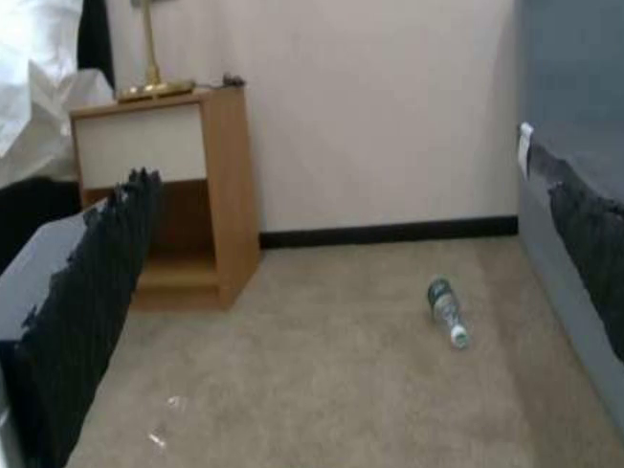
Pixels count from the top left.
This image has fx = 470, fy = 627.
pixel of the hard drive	not in the image
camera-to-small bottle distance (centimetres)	104
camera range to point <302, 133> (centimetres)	152
